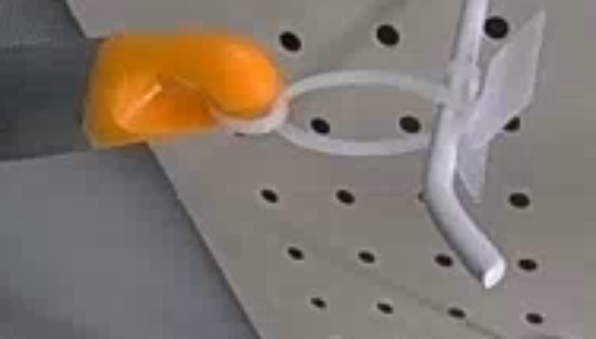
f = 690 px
(1) Distance between the spot at pixel (372, 131) and the spot at pixel (362, 68) please
I need it in m. Number only.
Solution: 0.022
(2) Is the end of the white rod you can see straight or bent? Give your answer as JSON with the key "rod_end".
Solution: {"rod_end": "bent"}
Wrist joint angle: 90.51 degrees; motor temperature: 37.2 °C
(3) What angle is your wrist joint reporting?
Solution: My wrist joint is reporting an angle of 90.51 degrees.
(4) what is distance of the white hook seen at (480, 11) to the camera
I need it in m. Number only.
Solution: 0.116
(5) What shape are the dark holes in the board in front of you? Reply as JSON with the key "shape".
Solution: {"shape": "round"}
(6) Q: distance between the white hook seen at (480, 11) and the spot at pixel (11, 277) (m)? Number only.
Solution: 0.369
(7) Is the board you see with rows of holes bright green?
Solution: No, the board with rows of holes is a greyish beige, not bright green.
